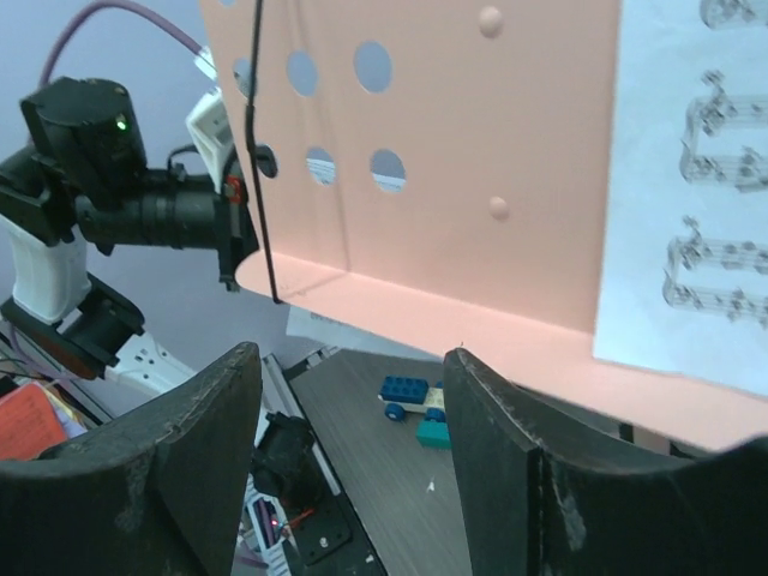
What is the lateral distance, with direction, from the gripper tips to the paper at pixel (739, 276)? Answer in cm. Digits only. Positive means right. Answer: 11.2
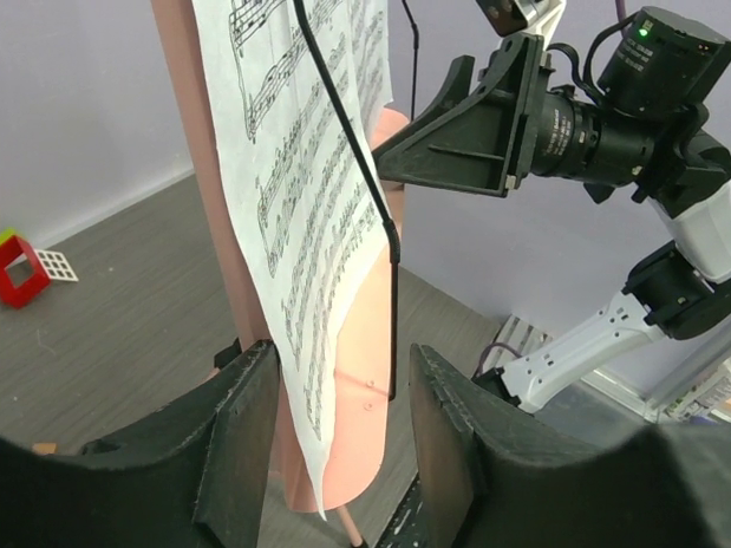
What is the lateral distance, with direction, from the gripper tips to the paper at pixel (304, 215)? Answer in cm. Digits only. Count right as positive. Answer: -1.4
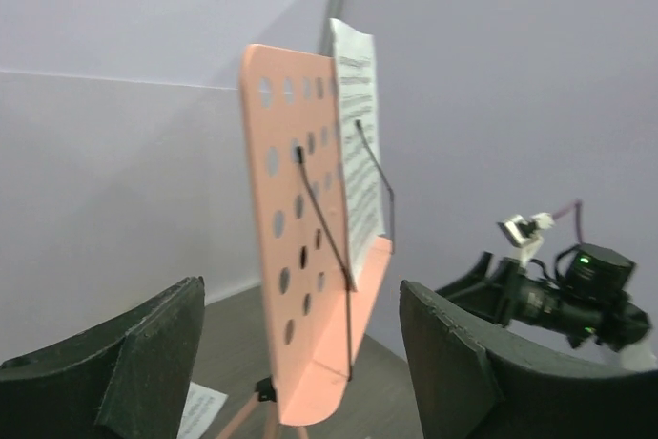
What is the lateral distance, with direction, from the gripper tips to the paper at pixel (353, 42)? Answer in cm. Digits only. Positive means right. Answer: 5.6
